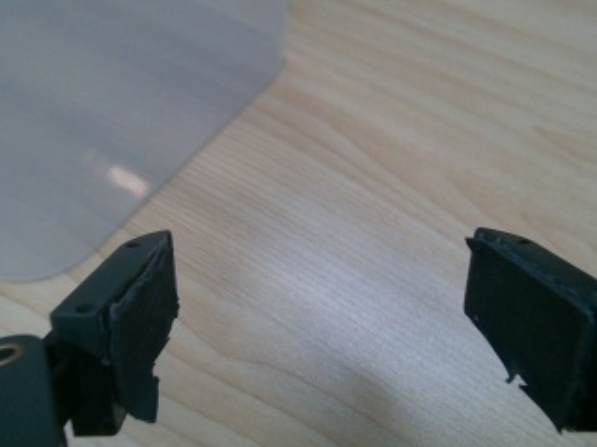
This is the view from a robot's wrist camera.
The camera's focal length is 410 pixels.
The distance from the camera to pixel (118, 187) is 16.6 centimetres.
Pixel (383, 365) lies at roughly 13.6 centimetres from the camera.
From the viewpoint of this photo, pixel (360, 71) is 21.4 centimetres away.
